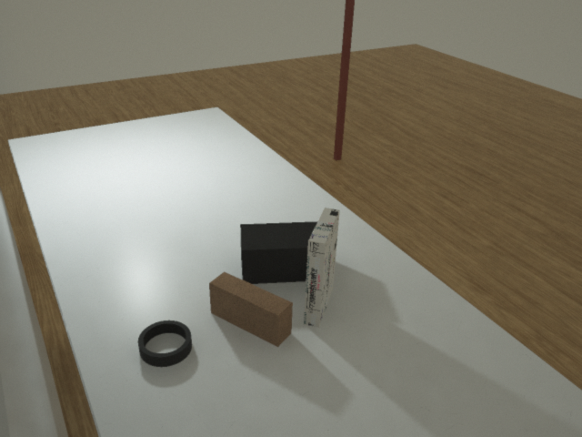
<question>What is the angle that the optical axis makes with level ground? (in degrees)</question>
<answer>31</answer>
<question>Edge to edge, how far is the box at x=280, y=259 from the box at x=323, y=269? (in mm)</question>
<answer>18</answer>
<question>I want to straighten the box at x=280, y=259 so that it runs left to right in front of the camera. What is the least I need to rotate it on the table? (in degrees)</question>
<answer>7</answer>
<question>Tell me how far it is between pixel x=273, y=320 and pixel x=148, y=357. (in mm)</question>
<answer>224</answer>
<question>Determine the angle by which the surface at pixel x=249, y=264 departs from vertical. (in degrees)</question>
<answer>0</answer>
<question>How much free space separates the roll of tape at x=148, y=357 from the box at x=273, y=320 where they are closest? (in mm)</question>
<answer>71</answer>
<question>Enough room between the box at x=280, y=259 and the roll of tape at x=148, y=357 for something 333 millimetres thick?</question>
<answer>no</answer>
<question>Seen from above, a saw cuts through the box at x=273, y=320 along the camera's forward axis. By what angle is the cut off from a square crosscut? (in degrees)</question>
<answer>34</answer>
